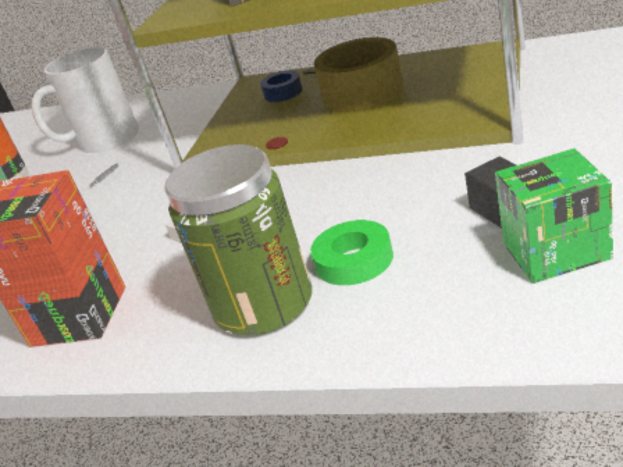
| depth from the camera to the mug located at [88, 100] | 95.3 centimetres |
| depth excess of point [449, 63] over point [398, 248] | 26.4 centimetres |
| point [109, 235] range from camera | 80.5 centimetres |
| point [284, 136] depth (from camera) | 86.7 centimetres |
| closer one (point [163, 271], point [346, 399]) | point [346, 399] |
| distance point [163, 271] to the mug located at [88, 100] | 33.1 centimetres |
